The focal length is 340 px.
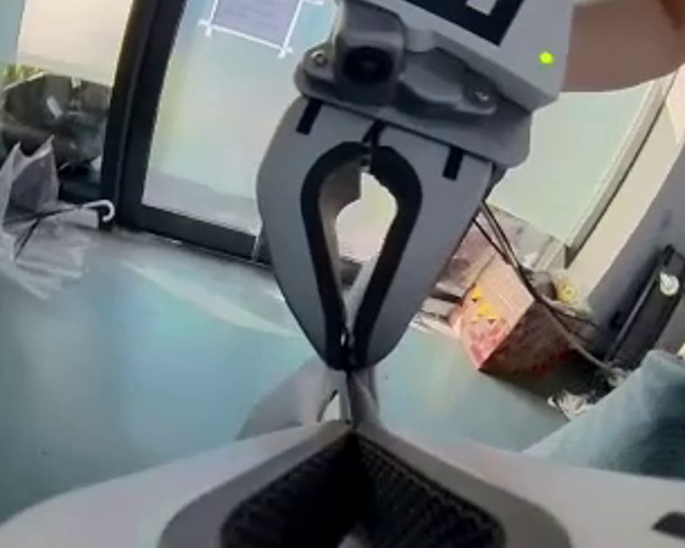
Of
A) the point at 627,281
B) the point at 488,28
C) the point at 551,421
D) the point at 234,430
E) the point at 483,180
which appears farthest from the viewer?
the point at 627,281

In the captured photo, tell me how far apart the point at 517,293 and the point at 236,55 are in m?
1.747

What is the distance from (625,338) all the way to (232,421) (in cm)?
269.5

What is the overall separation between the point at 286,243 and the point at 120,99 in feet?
5.126

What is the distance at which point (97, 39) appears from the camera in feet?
3.528

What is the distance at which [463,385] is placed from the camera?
1633 mm

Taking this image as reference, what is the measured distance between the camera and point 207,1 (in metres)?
1.073

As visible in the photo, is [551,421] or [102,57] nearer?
[102,57]

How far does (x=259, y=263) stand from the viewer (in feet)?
5.769

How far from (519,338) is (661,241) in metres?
1.375

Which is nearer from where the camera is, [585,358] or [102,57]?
[102,57]

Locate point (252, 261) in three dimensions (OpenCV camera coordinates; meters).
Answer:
(-0.471, -0.064, 1.748)

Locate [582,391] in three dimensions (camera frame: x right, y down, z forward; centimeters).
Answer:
(163.1, 81.7, 195.9)

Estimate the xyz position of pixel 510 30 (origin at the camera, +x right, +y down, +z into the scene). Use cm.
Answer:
(5.7, -8.2, 9.2)

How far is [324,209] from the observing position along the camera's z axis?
0.437 feet

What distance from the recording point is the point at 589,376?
85.63 inches

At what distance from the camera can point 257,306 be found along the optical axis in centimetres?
149.7

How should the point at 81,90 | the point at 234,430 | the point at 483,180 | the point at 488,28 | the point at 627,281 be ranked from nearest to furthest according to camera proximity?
the point at 488,28 → the point at 483,180 → the point at 234,430 → the point at 81,90 → the point at 627,281

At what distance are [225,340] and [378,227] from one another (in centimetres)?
96.3

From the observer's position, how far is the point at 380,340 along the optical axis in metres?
0.125

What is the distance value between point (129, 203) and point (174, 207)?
0.221m

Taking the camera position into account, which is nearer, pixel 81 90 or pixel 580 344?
pixel 81 90

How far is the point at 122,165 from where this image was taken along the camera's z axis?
4.482ft
